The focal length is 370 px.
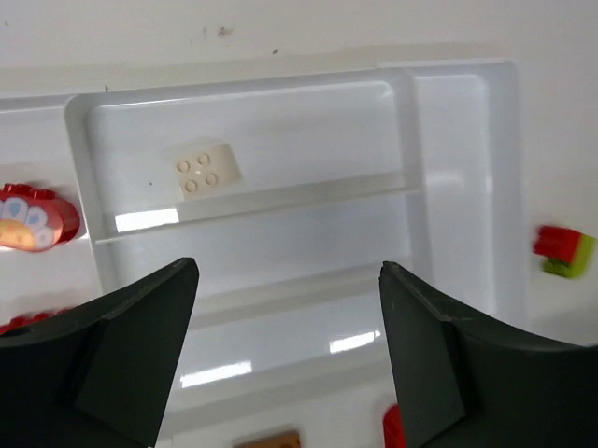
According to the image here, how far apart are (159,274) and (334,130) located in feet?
0.770

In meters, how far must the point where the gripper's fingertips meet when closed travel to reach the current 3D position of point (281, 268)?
0.175

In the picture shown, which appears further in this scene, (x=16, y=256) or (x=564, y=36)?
(x=564, y=36)

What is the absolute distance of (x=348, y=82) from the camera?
0.318 m

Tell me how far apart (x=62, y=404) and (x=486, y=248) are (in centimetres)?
38.2

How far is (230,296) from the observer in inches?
12.44

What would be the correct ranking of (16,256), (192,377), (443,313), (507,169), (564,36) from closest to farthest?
(443,313) < (16,256) < (192,377) < (507,169) < (564,36)

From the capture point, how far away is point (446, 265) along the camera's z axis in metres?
0.361

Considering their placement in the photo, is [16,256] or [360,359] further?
[360,359]

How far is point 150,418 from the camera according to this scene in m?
0.108

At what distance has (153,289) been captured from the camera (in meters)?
0.109

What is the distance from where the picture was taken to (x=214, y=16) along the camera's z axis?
0.292 m

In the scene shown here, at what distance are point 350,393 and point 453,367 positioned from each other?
12.29 inches

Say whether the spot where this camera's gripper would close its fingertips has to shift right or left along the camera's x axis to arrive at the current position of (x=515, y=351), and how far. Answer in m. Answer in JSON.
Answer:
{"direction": "right", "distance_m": 0.040}

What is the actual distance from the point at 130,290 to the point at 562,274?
0.409 metres

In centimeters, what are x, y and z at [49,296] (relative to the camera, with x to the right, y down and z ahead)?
(-19.7, 5.4, 28.7)

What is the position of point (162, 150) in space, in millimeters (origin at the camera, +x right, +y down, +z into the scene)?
(-109, -61, 292)

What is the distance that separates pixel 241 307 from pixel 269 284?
0.031 meters

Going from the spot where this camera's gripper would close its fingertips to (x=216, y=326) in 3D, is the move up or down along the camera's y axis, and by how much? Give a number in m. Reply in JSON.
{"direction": "down", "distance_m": 0.069}

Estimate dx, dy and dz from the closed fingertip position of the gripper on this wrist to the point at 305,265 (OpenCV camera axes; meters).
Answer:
(0.011, 0.017, 0.178)

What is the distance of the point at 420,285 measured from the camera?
0.113 metres

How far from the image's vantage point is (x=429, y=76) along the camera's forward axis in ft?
1.098

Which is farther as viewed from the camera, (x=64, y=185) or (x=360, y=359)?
(x=360, y=359)

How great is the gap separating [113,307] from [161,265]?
0.217 metres

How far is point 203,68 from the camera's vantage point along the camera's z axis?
295 mm

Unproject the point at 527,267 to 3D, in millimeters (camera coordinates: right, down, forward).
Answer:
(211, 37, 336)

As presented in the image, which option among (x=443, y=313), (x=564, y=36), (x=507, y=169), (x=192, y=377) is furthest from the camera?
(x=564, y=36)
